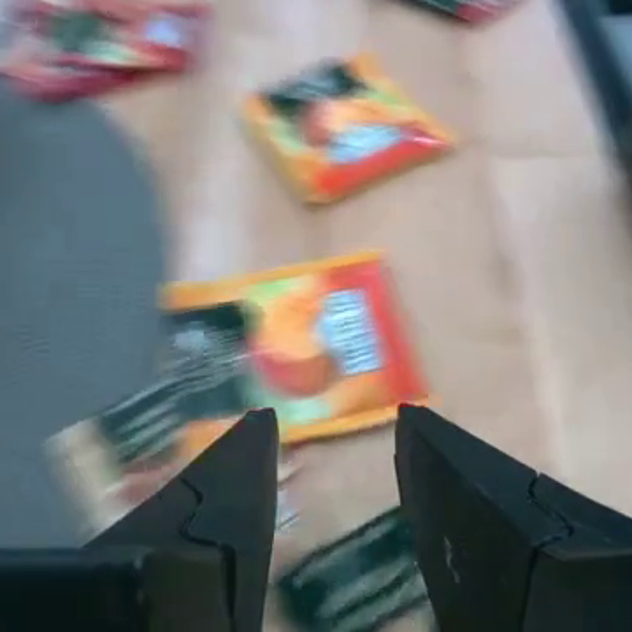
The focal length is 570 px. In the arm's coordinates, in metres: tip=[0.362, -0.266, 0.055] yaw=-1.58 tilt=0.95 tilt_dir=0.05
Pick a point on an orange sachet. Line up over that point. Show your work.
Orange sachet: pixel (301, 344)
Where the gripper would land: (334, 508)
Gap right in the picture ≈ -0.007 m
Gap up in the picture ≈ 0.051 m
Picture right, in the arm's axes = (cos(yaw), sin(yaw)) = (cos(-1.58), sin(-1.58)) = (-0.009, -1.000)
Picture up, in the arm's axes = (-sin(yaw), cos(yaw)) = (1.000, -0.009)
Move = gap right × picture right + gap up × picture up = -0.007 × (-0.009, -1.000) + 0.051 × (1.000, -0.009) = (0.051, 0.007) m
New position = tip + move = (0.362, -0.266) + (0.051, 0.007) = (0.413, -0.259) m
Length of the move = √(0.051² + 0.007²) = 0.051 m
Lined up to begin with (within 0.02 m)? 0.051 ≥ 0.02, so no
